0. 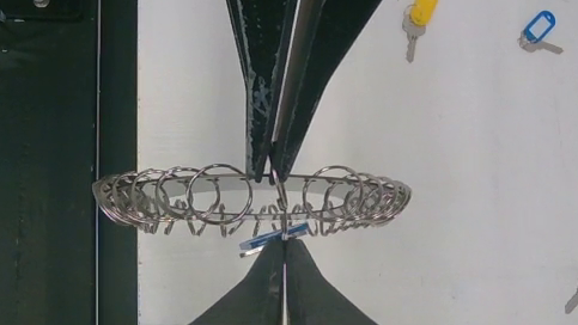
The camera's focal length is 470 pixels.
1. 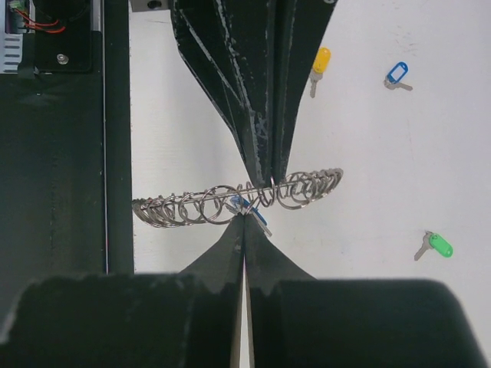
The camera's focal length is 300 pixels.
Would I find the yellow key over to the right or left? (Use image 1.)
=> Right.
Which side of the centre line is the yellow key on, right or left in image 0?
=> Right.
